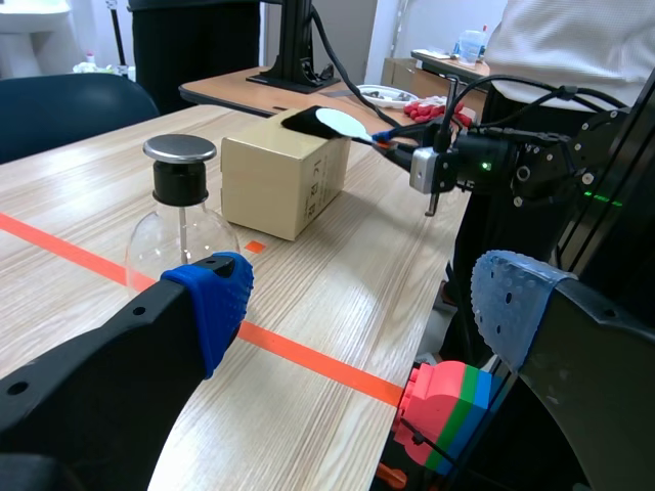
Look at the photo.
Measured in 3D, the distance from the point at x=312, y=233 to the flask @ x=178, y=219 is 22.2 centimetres.
The flask @ x=178, y=219 lies at roughly 30.0 centimetres from the camera.
Taking depth into account, the point at x=554, y=146 and the point at x=433, y=47 are 290.7 centimetres apart.
The point at x=419, y=43 appears at a camera distance of 294.2 centimetres.
Measured from the camera, the closer of the point at x=344, y=476 and the point at x=554, y=146 is the point at x=344, y=476.
The depth of the point at x=433, y=47 is 288.7 centimetres.
